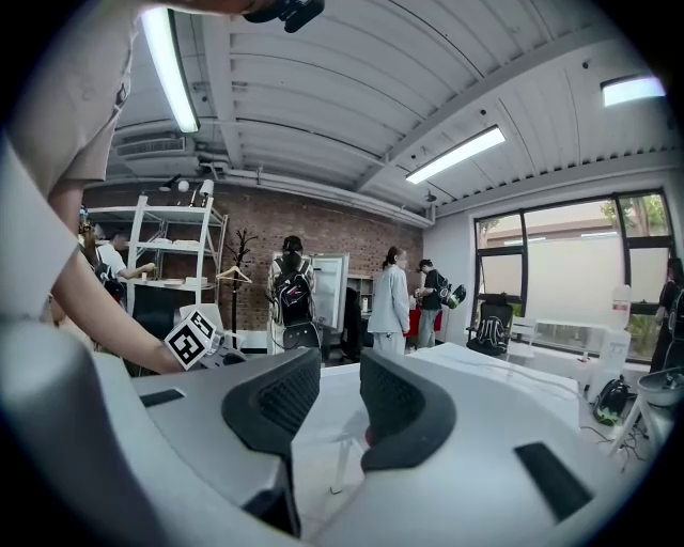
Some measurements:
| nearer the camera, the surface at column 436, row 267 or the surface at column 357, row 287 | The surface at column 357, row 287. |
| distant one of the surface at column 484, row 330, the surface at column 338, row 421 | The surface at column 484, row 330. |
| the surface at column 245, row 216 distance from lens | 2.19 meters. |
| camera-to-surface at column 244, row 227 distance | 2.19 meters. |
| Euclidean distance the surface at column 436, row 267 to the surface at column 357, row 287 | 1.91 meters. |
